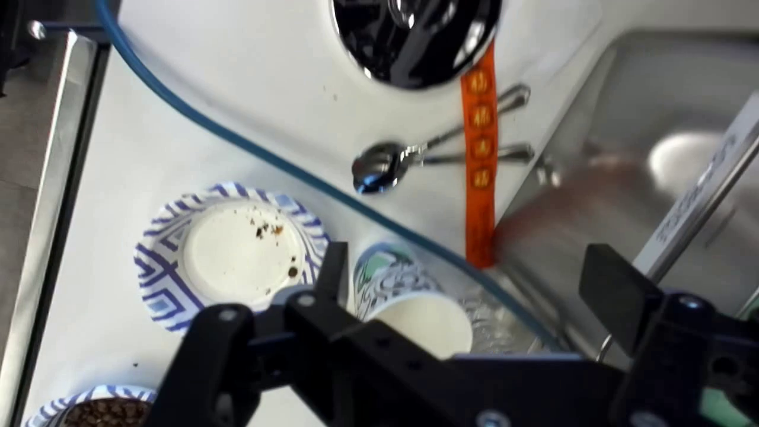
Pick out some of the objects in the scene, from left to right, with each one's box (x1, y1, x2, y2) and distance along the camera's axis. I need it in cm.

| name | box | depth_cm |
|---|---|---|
| patterned paper plate | [134, 183, 329, 333] | 36.8 |
| black round lid | [333, 0, 502, 89] | 32.2 |
| metal spoon | [352, 84, 531, 193] | 34.7 |
| metal spoon | [353, 142, 534, 194] | 39.7 |
| stainless steel sink | [498, 33, 759, 355] | 30.8 |

